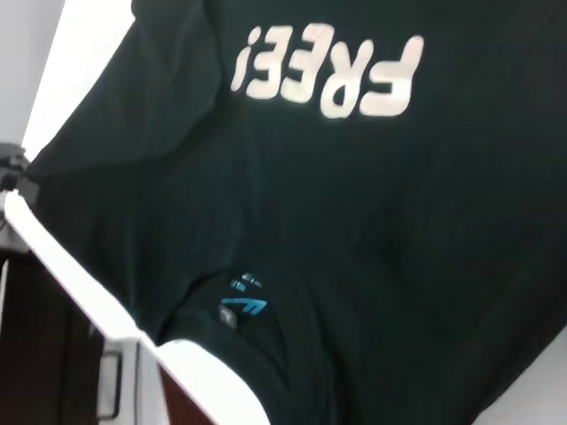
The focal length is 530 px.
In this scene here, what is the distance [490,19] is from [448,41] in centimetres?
2.2

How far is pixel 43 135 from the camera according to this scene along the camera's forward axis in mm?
704

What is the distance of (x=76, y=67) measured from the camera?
67.0 cm

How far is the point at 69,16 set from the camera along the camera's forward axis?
0.72 meters

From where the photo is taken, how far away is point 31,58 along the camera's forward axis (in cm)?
93.0

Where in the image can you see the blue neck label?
(246, 308)

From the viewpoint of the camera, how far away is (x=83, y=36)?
0.67 metres

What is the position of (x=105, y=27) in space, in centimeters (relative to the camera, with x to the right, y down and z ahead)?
(-21.1, -21.6, 62.8)

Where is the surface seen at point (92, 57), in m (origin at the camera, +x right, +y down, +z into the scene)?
(-0.231, -0.186, 0.640)

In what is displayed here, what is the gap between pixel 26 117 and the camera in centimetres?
76.8

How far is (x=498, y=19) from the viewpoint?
271 mm

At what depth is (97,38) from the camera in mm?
639
